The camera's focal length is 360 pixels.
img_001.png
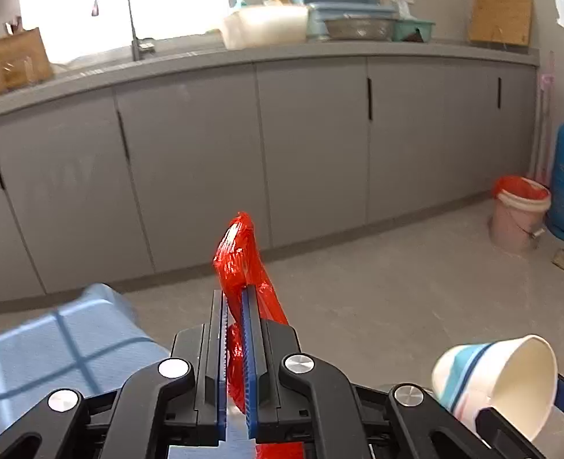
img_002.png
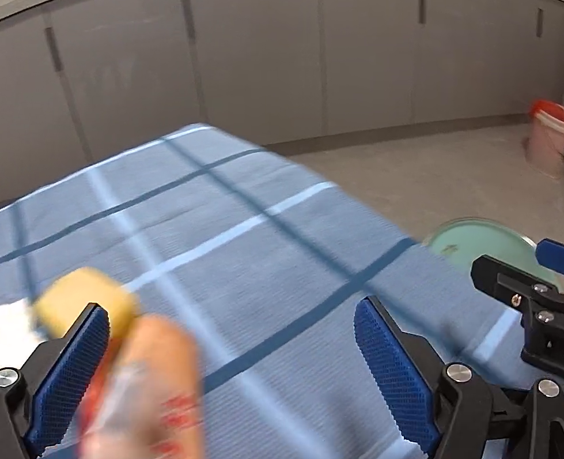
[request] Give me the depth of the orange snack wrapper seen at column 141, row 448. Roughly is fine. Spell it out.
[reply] fourteen centimetres
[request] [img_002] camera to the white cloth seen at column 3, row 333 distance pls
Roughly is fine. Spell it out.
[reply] nineteen centimetres
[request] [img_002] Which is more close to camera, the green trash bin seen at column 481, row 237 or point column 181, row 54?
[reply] the green trash bin seen at column 481, row 237
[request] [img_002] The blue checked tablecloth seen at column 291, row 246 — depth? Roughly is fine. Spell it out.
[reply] twenty-nine centimetres
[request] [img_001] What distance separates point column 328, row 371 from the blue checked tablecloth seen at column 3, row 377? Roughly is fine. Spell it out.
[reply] forty-one centimetres
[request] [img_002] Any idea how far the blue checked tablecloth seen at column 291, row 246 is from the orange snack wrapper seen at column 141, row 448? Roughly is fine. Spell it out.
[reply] nineteen centimetres
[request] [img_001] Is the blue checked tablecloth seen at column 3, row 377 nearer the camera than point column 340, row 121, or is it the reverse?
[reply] the blue checked tablecloth seen at column 3, row 377
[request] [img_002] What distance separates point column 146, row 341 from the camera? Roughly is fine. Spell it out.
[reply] eighteen centimetres
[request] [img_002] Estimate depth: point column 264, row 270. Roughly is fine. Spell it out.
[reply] twenty-seven centimetres
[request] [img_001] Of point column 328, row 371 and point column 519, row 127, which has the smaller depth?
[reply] point column 328, row 371
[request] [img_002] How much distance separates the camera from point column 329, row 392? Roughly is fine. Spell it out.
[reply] nineteen centimetres
